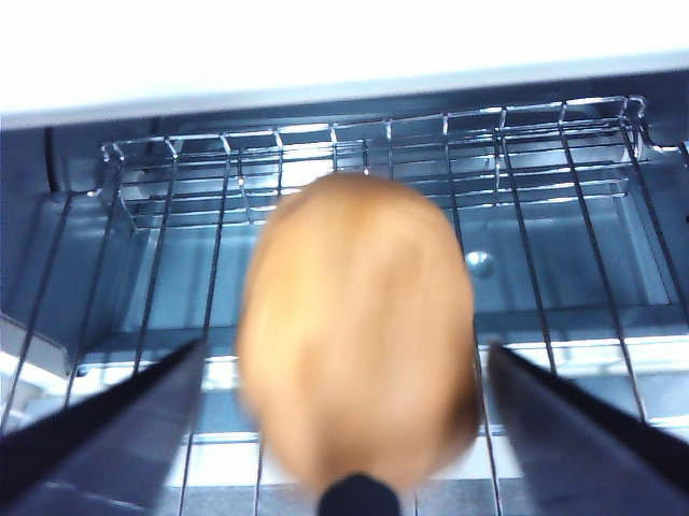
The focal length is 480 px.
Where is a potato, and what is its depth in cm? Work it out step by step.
Location: (361, 334)
Edge pixels: (347, 174), (362, 471)
Size in the image = √((362 − 347)² + (471 − 174)²) = 297 px
True size ≈ 5.4 cm
Depth = focal length × true size / size in the image = 480 × 5.4 / 297 = 8.7 cm
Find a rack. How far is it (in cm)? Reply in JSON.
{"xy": [560, 161], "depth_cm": 25.1}
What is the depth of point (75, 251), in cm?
21.0
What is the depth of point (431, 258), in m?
0.086
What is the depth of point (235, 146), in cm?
26.8
